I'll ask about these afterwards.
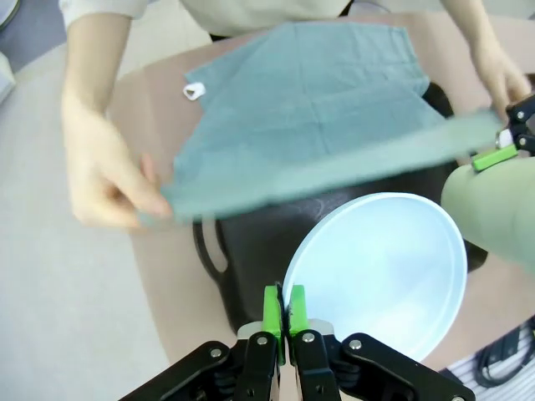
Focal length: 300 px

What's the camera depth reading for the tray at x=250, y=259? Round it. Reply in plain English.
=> The depth at the tray at x=250, y=259 is 39 cm.
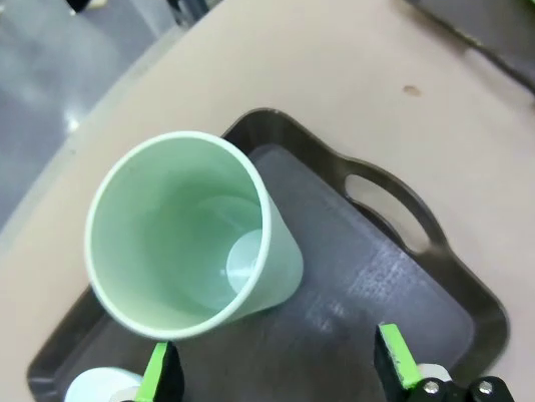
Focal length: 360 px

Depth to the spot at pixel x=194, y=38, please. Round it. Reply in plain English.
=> Along the camera's viewing axis, the spot at pixel x=194, y=38 is 35 cm out.
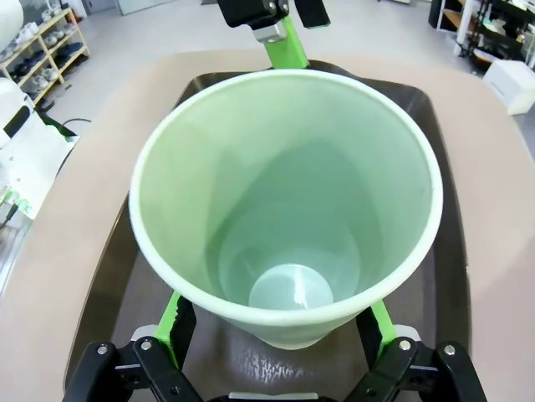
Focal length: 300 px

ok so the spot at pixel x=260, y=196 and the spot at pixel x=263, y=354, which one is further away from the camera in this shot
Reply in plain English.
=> Checking the spot at pixel x=260, y=196 against the spot at pixel x=263, y=354, the farther from the camera turns out to be the spot at pixel x=263, y=354.
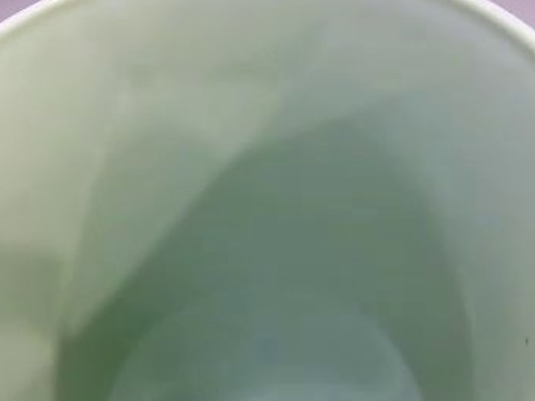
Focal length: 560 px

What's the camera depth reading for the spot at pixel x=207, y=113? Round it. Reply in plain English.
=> The camera sees the spot at pixel x=207, y=113 at a depth of 13 cm.
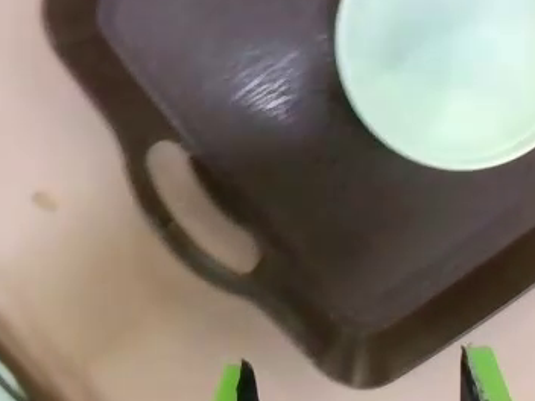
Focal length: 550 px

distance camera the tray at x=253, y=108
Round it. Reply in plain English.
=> The tray at x=253, y=108 has a depth from the camera of 28 cm.
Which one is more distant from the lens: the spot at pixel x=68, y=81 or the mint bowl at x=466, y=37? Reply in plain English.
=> Of the spot at pixel x=68, y=81 and the mint bowl at x=466, y=37, the one farther from the camera is the spot at pixel x=68, y=81.
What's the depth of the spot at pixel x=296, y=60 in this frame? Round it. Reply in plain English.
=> The distance between the lens and the spot at pixel x=296, y=60 is 28 cm.
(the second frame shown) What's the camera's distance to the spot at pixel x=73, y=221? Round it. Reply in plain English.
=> Looking through the camera, the spot at pixel x=73, y=221 is about 31 cm away.
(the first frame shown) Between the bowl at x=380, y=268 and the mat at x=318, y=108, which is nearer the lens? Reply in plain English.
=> Weighing the mat at x=318, y=108 against the bowl at x=380, y=268 for camera distance, the nearer is the bowl.
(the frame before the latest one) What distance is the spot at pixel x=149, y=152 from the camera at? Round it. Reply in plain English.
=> The spot at pixel x=149, y=152 sits 13 cm from the camera.
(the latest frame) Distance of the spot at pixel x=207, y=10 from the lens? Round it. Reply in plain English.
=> The distance between the camera and the spot at pixel x=207, y=10 comes out to 27 cm.
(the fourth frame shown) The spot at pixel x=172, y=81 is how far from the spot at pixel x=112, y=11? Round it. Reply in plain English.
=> The actual distance between the spot at pixel x=112, y=11 and the spot at pixel x=172, y=81 is close to 2 cm.
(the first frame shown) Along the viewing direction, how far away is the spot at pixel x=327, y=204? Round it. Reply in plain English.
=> The depth at the spot at pixel x=327, y=204 is 40 cm.
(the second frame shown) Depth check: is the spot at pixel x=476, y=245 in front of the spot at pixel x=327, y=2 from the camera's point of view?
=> yes
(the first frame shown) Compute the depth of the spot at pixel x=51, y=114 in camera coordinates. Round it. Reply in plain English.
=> Seen from the camera, the spot at pixel x=51, y=114 lies at a depth of 118 cm.
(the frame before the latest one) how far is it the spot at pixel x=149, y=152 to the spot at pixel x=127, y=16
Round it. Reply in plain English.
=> In the real scene, the spot at pixel x=149, y=152 and the spot at pixel x=127, y=16 are separated by 3 cm, point to point.
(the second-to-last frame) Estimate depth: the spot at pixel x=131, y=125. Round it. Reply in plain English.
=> Measured from the camera, the spot at pixel x=131, y=125 is 12 cm away.
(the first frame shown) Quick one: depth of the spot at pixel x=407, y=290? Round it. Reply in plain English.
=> Looking through the camera, the spot at pixel x=407, y=290 is about 16 cm away.
